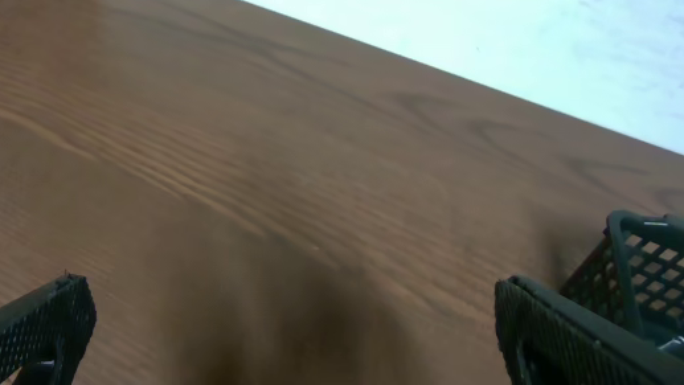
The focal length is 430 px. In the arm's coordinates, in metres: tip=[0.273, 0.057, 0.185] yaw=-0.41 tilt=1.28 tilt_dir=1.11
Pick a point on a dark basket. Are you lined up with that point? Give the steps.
Dark basket: at (655, 256)
Where the gripper would land, going straight down: below the picture
Offset right in the picture ≈ 0.292 m
Offset up in the picture ≈ 0.126 m
Picture right, in the arm's axes = (cos(yaw), sin(yaw)) = (cos(-0.41), sin(-0.41)) = (0.917, -0.399)
Picture up, in the arm's axes = (-sin(yaw), cos(yaw)) = (0.399, 0.917)
Move = offset right × picture right + offset up × picture up = 0.292 × (0.917, -0.399) + 0.126 × (0.399, 0.917) = (0.318, -0.001) m
Goal = tip + move = (0.273, 0.057) + (0.318, -0.001) = (0.591, 0.056) m
Length of the move = √(0.318² + (-0.001)²) = 0.318 m
Lined up (within 0.02 m)? 0.318 ≥ 0.02, so no
